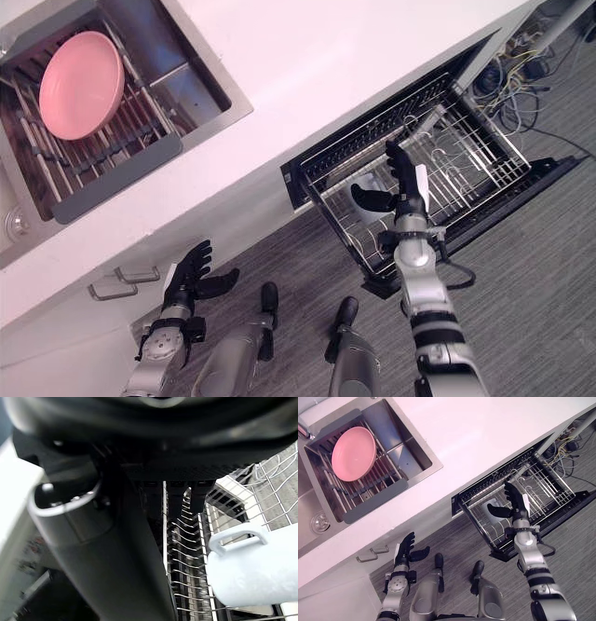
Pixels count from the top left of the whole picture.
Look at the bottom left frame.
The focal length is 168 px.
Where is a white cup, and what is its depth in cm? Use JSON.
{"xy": [269, 569], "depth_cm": 16.7}
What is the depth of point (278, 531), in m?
0.17
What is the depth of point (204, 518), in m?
0.44
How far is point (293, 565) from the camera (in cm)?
15.5
